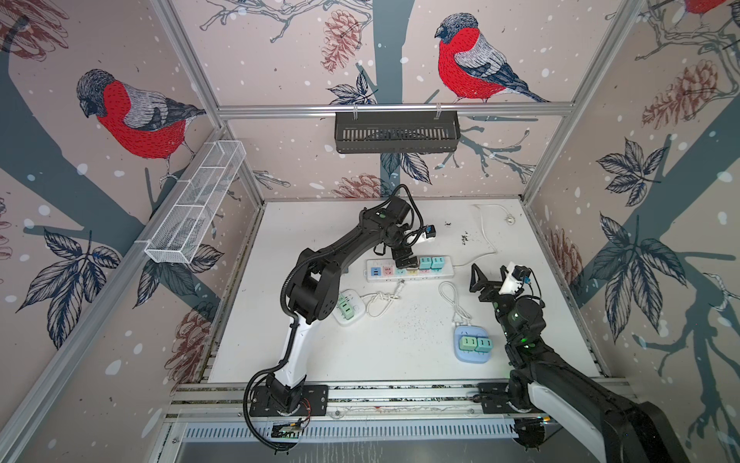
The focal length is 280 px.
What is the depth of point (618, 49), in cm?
78.7
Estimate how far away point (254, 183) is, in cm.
120.8
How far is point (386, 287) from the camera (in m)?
0.961
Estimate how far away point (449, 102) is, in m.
0.958
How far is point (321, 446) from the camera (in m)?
0.690
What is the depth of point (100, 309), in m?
0.539
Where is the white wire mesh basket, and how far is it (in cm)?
(190, 209), 77.8 cm
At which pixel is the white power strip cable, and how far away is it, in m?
(480, 242), 1.083 m
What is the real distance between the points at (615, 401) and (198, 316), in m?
1.037
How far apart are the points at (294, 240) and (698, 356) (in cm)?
114.6
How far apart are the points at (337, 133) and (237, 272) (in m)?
0.642
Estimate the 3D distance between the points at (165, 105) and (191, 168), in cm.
17.4
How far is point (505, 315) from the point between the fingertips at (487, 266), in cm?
15.9
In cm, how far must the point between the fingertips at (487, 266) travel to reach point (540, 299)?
18.6
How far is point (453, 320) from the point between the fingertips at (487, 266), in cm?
20.9
